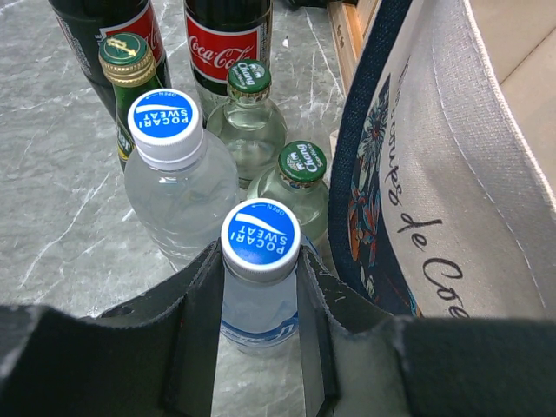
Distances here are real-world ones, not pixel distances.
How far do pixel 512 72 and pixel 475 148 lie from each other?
0.251 m

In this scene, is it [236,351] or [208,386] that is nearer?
[208,386]

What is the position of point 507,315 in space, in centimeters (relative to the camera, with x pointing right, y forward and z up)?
(8.2, 11.9, -3.7)

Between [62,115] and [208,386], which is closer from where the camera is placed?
[208,386]

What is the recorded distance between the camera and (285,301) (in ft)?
0.523

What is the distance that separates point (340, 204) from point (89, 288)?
23.9cm

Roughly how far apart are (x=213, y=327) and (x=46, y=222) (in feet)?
0.986

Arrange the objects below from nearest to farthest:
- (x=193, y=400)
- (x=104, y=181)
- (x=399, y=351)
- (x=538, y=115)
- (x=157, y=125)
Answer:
(x=399, y=351) → (x=193, y=400) → (x=157, y=125) → (x=538, y=115) → (x=104, y=181)

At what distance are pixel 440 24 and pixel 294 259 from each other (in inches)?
4.21

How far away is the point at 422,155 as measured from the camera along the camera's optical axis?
14.5 centimetres

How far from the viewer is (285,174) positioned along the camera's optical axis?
0.185m

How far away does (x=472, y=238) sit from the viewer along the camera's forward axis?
0.423ft

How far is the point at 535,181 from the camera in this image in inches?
3.60

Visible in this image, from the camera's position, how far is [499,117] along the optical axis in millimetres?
101

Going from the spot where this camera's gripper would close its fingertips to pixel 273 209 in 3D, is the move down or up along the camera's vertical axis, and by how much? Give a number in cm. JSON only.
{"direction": "up", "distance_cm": 1.8}

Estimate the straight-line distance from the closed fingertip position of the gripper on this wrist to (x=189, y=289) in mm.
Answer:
61

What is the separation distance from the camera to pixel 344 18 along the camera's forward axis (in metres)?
0.421

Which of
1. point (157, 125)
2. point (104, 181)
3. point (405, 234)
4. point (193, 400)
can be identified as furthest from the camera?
point (104, 181)

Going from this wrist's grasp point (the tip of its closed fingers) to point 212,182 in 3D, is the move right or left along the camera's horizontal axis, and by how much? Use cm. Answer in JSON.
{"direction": "left", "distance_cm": 2.8}

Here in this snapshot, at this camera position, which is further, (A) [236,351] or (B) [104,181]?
(B) [104,181]

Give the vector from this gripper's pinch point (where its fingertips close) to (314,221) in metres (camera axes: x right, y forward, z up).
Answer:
(0.030, 0.074, 0.011)

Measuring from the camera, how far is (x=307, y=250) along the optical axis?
131mm

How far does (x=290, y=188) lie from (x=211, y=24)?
121mm

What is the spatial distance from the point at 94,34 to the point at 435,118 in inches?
8.25

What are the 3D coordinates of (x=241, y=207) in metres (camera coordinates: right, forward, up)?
(-0.013, 0.128, 0.001)

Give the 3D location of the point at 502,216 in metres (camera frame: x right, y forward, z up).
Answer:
(0.073, 0.109, -0.002)

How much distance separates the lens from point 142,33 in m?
0.227
